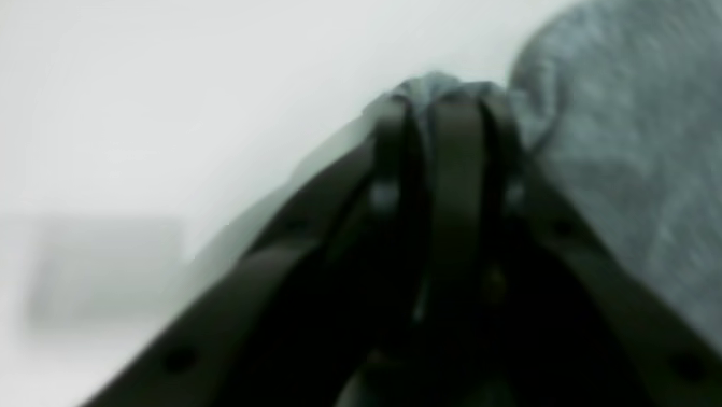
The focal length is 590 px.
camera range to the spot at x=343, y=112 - 138 mm.
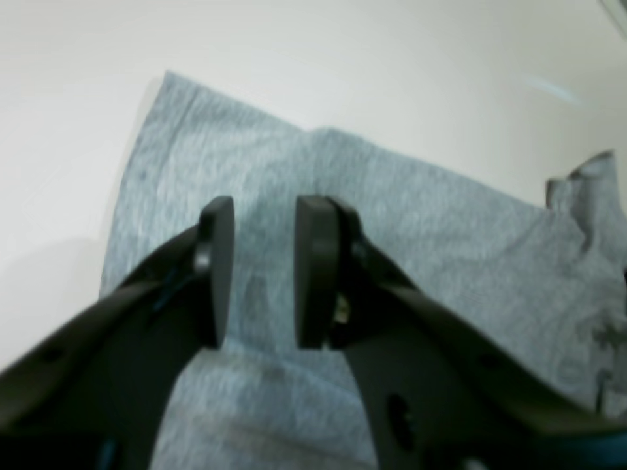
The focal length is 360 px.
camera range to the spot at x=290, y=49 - 255 mm.
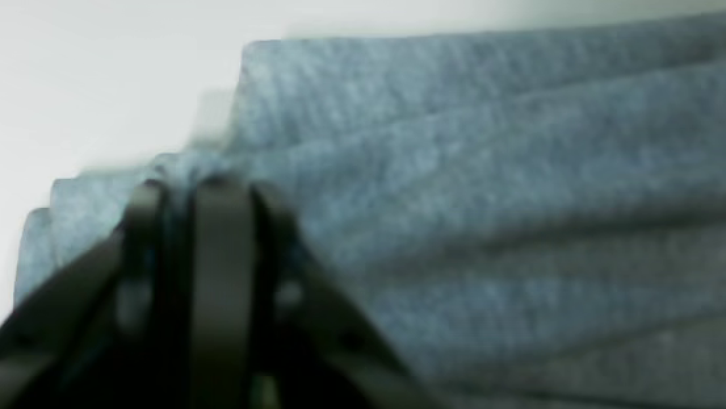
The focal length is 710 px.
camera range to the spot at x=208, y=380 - 91 mm.
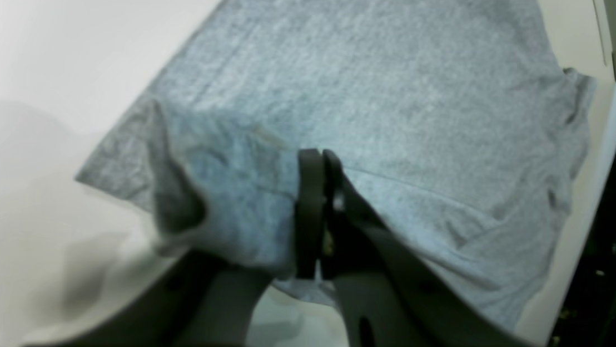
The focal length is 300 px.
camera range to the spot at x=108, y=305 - 167 mm.
